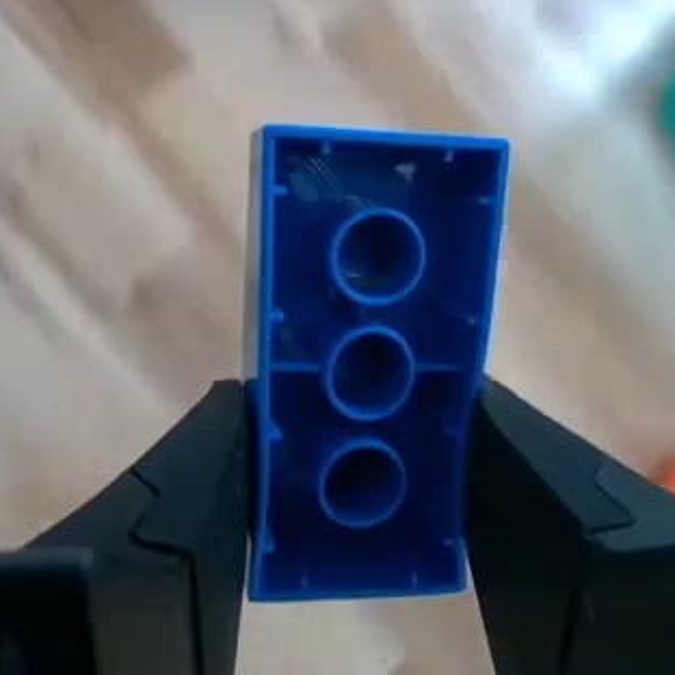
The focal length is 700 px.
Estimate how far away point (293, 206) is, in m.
0.092
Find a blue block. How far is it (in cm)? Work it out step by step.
Position in the image: (375, 200)
Endpoints: (353, 595), (381, 133)
Size in pixels = √((381 - 353)² + (595 - 133)²) = 463 px
Physical size ≈ 6.1 cm
Distance from the camera = focal length · physical size / size in pixels = 700 · 6.1 / 463 = 9.2 cm
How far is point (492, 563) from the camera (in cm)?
7.9
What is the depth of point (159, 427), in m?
0.217
